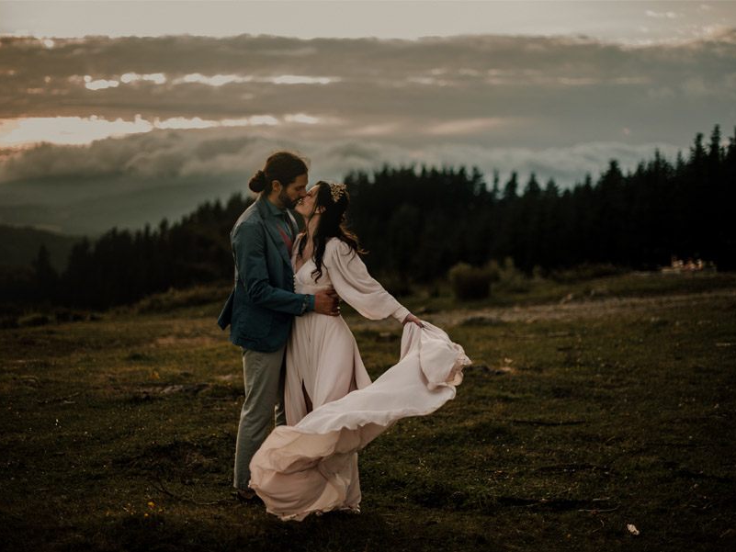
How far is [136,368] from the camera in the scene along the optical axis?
45.4ft

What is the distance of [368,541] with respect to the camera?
5978 millimetres

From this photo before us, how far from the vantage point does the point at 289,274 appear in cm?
653

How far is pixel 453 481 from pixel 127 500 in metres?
3.19

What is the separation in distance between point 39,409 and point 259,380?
219 inches

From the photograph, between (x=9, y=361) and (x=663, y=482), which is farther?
(x=9, y=361)

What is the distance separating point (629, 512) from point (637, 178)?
189ft

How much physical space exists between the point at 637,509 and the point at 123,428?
6.07m

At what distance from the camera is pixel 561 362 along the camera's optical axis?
13945 mm

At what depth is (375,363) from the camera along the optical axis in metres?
14.0

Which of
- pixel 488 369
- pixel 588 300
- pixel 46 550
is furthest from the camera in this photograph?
pixel 588 300

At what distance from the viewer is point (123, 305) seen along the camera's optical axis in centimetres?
2932

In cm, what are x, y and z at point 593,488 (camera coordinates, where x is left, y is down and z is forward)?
(-225, 213, 766)

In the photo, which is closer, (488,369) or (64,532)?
(64,532)

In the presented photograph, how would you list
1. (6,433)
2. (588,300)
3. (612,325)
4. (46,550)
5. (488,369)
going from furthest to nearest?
(588,300) → (612,325) → (488,369) → (6,433) → (46,550)

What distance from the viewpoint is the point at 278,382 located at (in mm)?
6707

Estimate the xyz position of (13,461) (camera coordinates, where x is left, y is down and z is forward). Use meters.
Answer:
(3.85, 2.02, 8.17)

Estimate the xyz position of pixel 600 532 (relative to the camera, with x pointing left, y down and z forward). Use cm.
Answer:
(-201, 222, 661)

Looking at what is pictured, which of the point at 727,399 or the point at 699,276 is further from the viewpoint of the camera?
the point at 699,276

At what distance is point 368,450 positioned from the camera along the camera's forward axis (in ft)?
29.0

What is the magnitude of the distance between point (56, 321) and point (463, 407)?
16639 millimetres

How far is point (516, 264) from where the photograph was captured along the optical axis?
61.8m

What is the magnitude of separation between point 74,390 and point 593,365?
8.79 metres
